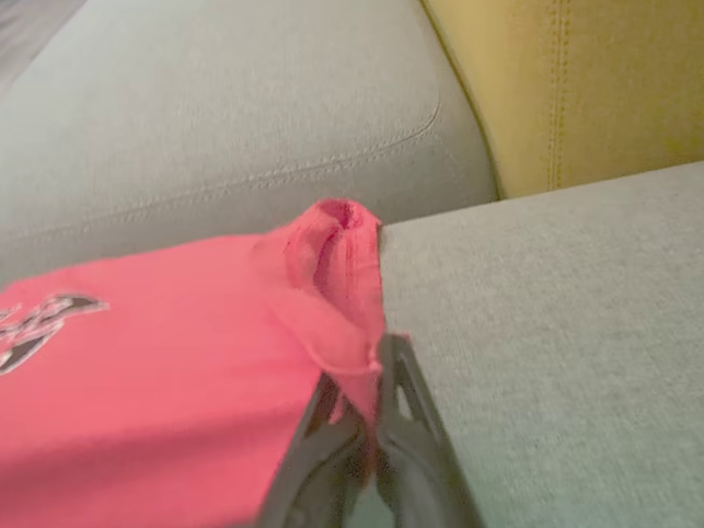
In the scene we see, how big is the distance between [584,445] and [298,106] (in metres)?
0.37

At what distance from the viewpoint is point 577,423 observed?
0.563 feet

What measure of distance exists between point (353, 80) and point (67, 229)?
0.885ft

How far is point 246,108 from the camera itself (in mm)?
469

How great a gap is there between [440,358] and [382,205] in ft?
0.80

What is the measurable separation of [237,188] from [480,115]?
0.715 ft

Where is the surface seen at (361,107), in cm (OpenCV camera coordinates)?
(0.8, -12.7, 45.3)

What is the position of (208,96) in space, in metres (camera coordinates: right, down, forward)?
(-0.127, -0.147, 0.494)

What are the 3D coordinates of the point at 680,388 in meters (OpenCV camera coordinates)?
(0.110, 0.041, 0.174)

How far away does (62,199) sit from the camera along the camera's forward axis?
0.46 m

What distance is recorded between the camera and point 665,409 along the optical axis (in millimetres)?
169

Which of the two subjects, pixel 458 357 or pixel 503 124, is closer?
pixel 458 357

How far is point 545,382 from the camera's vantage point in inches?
7.36

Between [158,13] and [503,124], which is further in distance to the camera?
[158,13]

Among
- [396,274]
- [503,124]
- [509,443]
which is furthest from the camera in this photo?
[503,124]

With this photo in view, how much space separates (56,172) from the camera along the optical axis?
0.48 metres

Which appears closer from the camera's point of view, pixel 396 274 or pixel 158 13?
pixel 396 274

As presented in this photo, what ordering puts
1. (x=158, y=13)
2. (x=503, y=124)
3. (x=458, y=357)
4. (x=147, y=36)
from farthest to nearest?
(x=158, y=13) → (x=147, y=36) → (x=503, y=124) → (x=458, y=357)

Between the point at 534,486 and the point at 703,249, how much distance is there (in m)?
0.14

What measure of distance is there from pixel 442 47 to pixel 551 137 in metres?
0.24

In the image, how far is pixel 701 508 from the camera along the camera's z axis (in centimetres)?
14.4

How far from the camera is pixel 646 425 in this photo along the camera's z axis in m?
0.17

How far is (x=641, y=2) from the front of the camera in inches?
11.98
